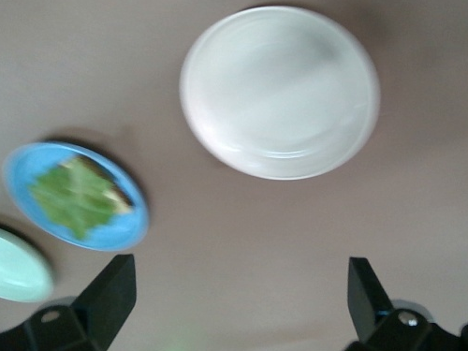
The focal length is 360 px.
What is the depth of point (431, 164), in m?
0.417
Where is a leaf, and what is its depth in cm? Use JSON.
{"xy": [70, 192], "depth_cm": 48.5}
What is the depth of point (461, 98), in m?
0.368
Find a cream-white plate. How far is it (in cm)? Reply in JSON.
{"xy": [280, 84], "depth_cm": 38.4}
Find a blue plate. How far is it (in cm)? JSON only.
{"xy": [33, 159], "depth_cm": 47.8}
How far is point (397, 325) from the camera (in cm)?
10.1
